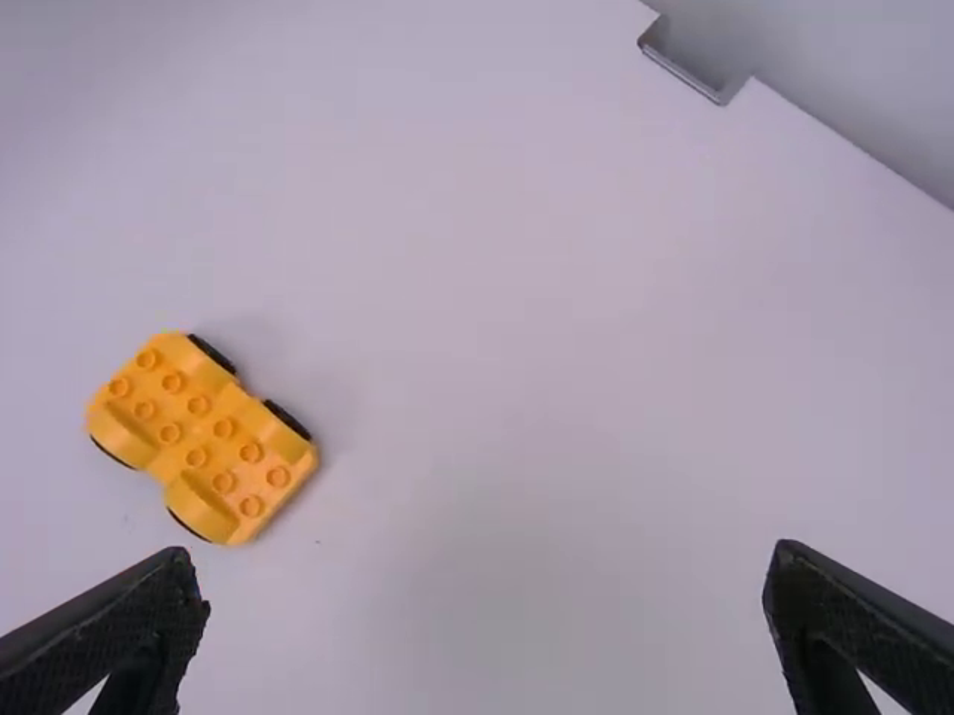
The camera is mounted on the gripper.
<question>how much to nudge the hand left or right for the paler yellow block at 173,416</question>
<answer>left 13.4 centimetres</answer>
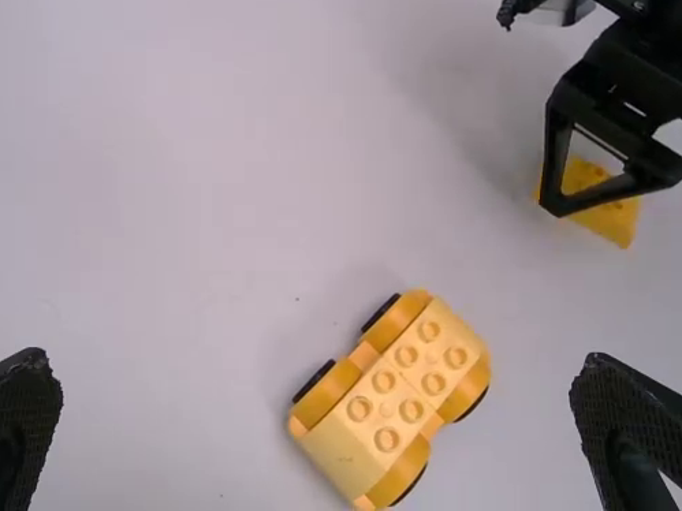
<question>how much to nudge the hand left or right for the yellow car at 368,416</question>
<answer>right 2.3 centimetres</answer>
